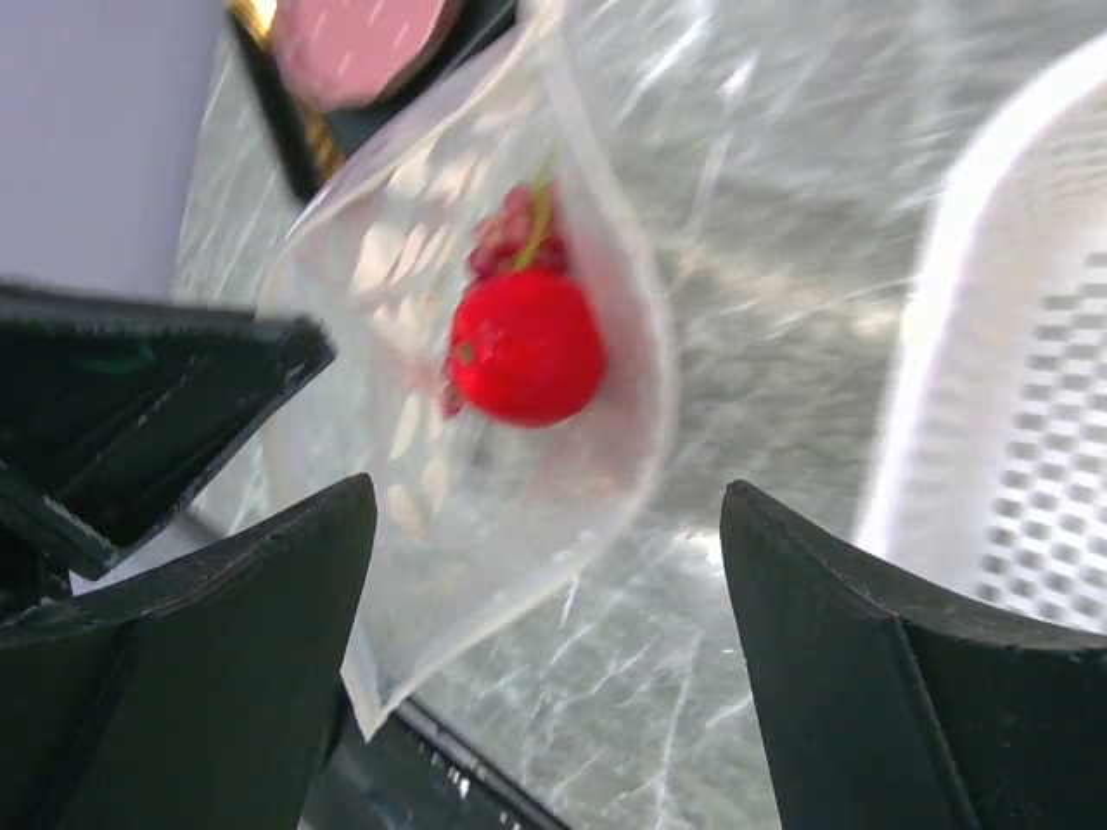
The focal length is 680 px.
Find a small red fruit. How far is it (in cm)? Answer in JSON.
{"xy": [528, 358], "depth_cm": 31.6}
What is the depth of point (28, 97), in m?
0.541
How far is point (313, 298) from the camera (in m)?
0.511
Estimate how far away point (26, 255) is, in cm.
57.3
